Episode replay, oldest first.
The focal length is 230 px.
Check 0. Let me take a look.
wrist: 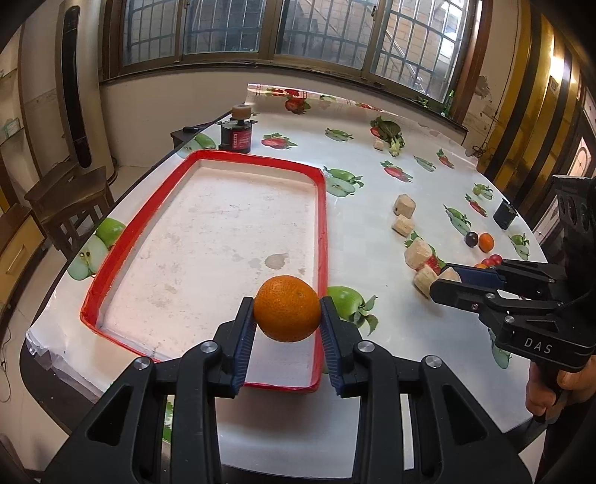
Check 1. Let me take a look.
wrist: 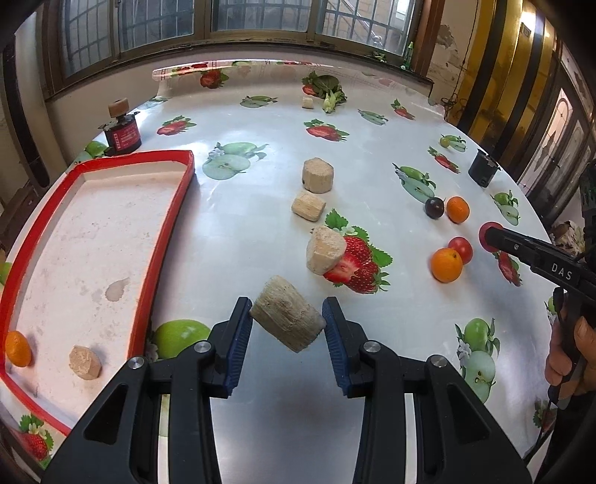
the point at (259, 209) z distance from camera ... 9.0 in
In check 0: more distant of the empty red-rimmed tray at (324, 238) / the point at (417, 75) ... the point at (417, 75)
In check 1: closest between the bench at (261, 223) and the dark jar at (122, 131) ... the bench
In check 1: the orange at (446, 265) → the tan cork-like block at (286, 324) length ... 6.8 in
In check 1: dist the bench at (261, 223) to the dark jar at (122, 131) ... 10.9 in
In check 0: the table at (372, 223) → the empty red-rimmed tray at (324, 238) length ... 4.6 in
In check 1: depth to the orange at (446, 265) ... 7.1 in
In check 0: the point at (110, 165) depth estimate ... 57.1 in
